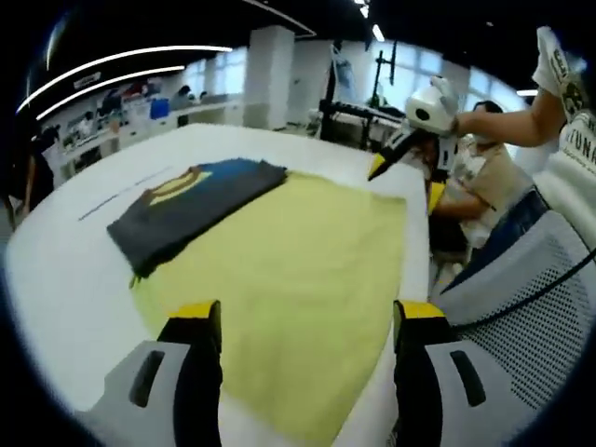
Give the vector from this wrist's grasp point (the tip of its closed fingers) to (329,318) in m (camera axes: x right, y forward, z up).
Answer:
(0.023, 0.031, -0.037)

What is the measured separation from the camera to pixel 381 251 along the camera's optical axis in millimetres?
230

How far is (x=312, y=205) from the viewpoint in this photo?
300 millimetres

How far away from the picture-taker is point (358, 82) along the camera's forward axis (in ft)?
11.90

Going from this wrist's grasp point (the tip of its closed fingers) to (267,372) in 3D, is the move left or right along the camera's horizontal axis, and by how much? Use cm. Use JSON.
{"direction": "left", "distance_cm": 2.6}

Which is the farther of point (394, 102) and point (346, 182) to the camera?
point (394, 102)

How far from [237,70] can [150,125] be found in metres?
3.37

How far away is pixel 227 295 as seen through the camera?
0.534 feet

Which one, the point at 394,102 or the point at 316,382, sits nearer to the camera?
the point at 316,382

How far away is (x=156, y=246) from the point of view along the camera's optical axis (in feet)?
0.61

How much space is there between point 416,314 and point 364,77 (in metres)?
4.94

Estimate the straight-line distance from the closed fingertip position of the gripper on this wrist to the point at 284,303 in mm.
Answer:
51

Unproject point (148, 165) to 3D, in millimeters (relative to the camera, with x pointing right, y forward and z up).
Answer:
(-446, 411, 151)

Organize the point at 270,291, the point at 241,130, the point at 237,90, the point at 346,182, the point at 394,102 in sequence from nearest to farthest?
1. the point at 270,291
2. the point at 346,182
3. the point at 241,130
4. the point at 394,102
5. the point at 237,90

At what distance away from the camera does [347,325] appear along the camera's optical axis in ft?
0.49

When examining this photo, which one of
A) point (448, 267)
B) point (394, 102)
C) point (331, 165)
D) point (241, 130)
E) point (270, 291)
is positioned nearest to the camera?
point (270, 291)

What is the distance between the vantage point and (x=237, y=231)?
237mm

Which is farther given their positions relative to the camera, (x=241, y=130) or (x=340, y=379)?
(x=241, y=130)

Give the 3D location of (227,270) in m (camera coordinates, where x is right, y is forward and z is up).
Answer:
(-0.080, 0.187, -0.053)

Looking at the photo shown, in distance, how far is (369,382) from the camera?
0.353 feet

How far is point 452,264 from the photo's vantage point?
84.0 centimetres

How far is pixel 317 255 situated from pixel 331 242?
2.9cm

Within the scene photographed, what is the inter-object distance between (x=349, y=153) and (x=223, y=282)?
52.0 centimetres

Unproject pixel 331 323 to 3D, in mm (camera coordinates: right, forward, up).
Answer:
(22, 152, -90)

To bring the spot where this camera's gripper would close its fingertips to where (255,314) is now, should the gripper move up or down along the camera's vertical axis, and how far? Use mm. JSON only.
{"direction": "down", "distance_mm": 32}

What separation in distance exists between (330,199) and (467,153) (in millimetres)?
953

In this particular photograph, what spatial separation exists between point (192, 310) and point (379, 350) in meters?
0.14
